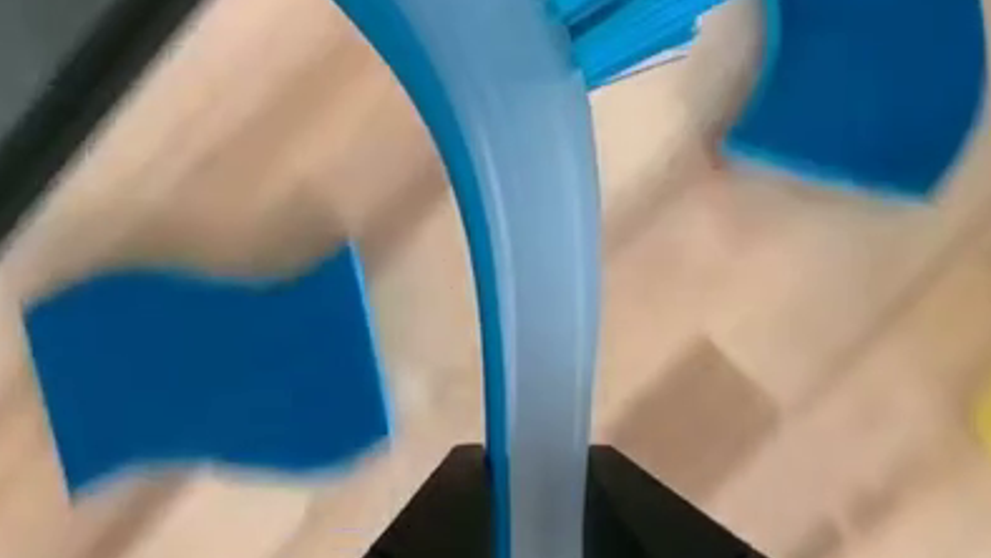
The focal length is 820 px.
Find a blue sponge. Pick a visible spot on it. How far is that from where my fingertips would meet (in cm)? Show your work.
Where the fingertips would meet: at (546, 476), depth: about 10.9 cm
Blue sponge: at (861, 111), depth: about 23.8 cm
Forward = object depth - fingertip depth = 23.8 - 10.9 = 12.9 cm
Right of the fingertips: about 10.5 cm
Down from the fingertips: about -8.5 cm
Straight-line distance = sqrt(forward^2 + right^2 + down^2) = sqrt(12.9^2 + 10.5^2 + (-8.5)^2) = 18.7 cm
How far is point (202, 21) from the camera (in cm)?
25.0
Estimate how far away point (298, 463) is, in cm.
26.2
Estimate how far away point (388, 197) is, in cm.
25.6
